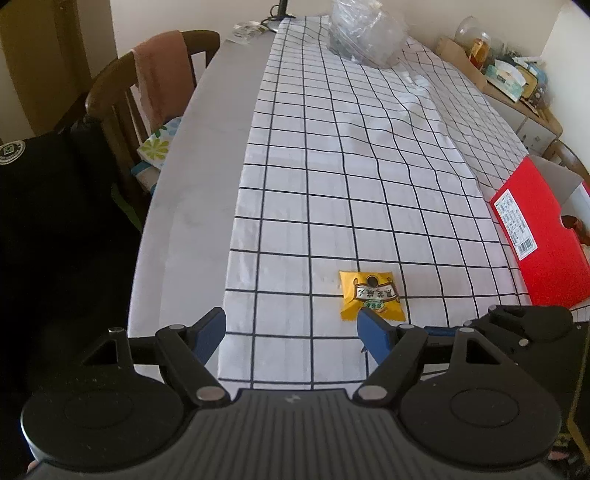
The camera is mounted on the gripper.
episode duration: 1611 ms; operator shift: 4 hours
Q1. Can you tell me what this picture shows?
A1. A black gripper with blue tips reaches over a long table with a white checked cloth, where a small yellow packet lies near a red box, with a wooden chair to the left and assorted items in the background.

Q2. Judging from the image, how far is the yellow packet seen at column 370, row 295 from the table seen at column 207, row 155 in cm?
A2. 24.8 cm.

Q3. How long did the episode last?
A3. 1611 ms

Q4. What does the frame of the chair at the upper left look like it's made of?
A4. It looks like it's made of brown wood.

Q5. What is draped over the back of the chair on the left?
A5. A pinkish-brown cloth is draped over the back of the chair.

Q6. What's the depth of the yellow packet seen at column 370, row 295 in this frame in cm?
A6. 22.3 cm.

